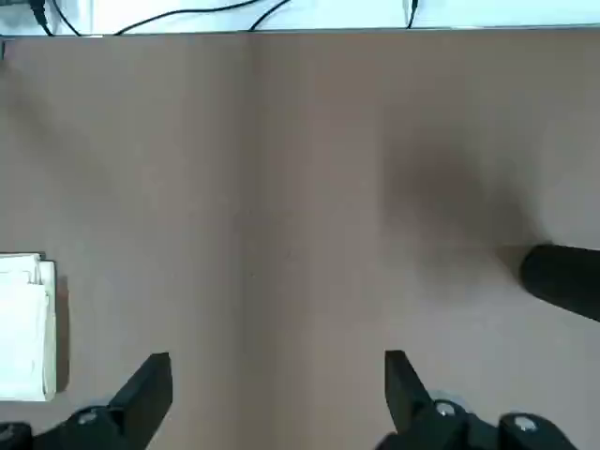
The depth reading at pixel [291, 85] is 62.0 cm.
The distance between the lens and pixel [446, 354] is 63.4 cm.
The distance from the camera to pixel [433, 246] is 62.8 cm.
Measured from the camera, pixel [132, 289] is 63.8 cm away.
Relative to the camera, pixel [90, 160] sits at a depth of 63.0 cm.
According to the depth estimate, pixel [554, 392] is 63.5 cm from the camera.
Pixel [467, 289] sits 63.0 cm from the camera.
